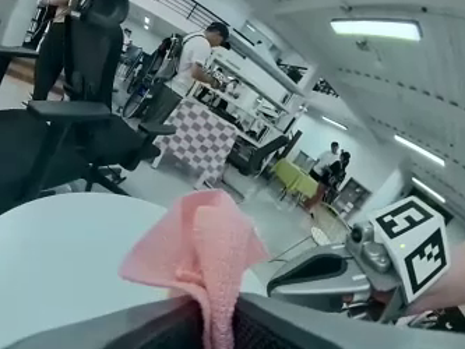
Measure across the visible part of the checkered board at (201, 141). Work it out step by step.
Physical span ≈ 62.8 cm
Edges: (169, 120), (225, 158)
Span in the image = √((225 − 169)² + (158 − 120)²) = 68 px
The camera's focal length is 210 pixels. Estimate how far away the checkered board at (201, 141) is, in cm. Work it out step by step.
Distance = focal length × physical span ÷ span in the image = 210 × 62.8 ÷ 68 = 193.9 cm
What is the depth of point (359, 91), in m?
3.496
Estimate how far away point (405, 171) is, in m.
3.860
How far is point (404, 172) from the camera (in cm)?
387.3
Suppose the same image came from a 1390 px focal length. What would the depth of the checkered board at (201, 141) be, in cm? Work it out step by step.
Distance = focal length × physical span ÷ span in the image = 1390 × 62.8 ÷ 68 = 1283.7 cm
